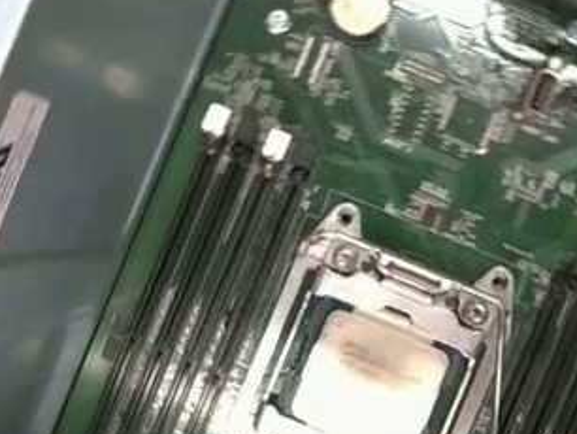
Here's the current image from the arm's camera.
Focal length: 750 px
1. Which is farther from the spot the photo was taken from, point column 2, row 166 or point column 540, row 374?
Point column 540, row 374 is further.
2. Which is farther from the spot the photo was taken from, point column 557, row 161 or point column 53, row 316?
Point column 557, row 161 is further.
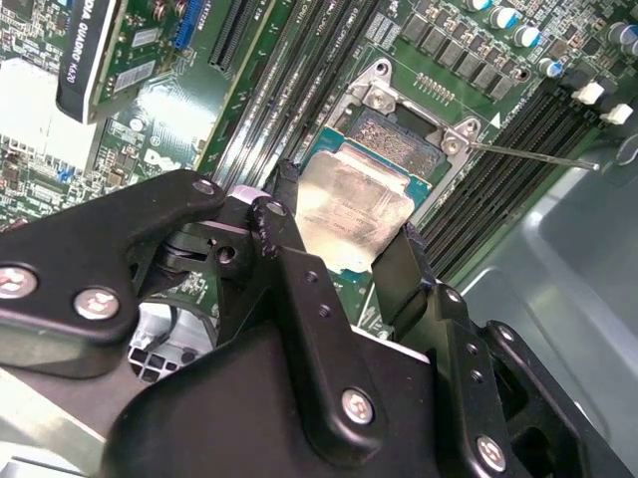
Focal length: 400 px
3. Which is farther from the spot the photo was taken from, the cpu at column 351, row 204 or point column 497, row 436?
The cpu at column 351, row 204 is further.
4. Which is farther from the spot the photo was taken from, point column 364, row 97 or point column 234, row 423?
Point column 364, row 97 is further.
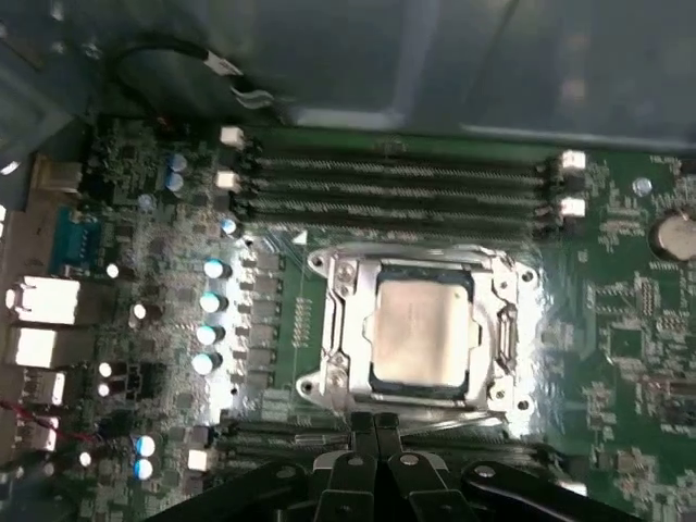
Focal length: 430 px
5. Which is farther from the spot the photo was taken from, point column 516, row 502 or the circuit board at column 609, row 315?
The circuit board at column 609, row 315 is further.
